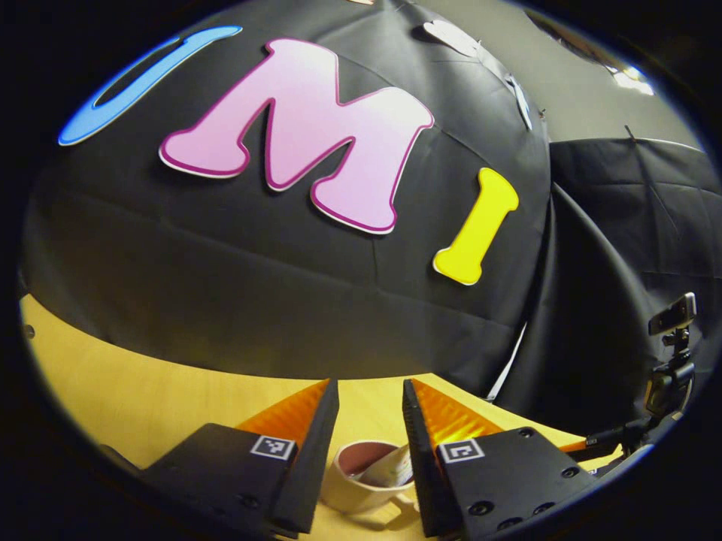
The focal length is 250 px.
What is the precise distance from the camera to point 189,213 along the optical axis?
22.5 centimetres

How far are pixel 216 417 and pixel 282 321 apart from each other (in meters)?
0.183

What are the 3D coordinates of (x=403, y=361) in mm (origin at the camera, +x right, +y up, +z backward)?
(89, -222, -477)

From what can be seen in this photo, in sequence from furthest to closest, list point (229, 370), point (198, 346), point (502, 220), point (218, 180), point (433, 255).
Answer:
point (502, 220) > point (433, 255) > point (229, 370) > point (198, 346) > point (218, 180)

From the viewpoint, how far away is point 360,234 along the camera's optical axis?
350mm

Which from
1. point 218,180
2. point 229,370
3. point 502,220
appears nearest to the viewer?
point 218,180

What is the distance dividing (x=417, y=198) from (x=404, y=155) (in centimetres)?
8.8

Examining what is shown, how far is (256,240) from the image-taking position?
278mm

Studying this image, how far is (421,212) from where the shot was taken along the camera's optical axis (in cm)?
39.6

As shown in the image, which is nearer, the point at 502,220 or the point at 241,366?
the point at 241,366

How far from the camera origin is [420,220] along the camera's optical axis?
1.309ft

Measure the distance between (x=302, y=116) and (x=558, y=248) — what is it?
890 millimetres

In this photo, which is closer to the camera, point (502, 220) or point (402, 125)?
point (402, 125)

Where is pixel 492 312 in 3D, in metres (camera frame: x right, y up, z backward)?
(0.362, -0.130, -0.587)

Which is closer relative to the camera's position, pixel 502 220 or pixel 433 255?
pixel 433 255

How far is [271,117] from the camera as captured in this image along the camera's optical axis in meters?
0.232

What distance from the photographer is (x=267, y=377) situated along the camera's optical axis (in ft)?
1.113

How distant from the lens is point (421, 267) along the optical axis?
426 mm

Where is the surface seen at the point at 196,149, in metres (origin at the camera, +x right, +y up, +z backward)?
(-0.195, 0.161, -0.198)

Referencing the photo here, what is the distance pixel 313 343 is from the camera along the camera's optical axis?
1.188 ft

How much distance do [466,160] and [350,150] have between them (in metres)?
0.273

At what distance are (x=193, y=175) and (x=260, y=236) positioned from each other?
0.127 m

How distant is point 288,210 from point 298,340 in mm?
217
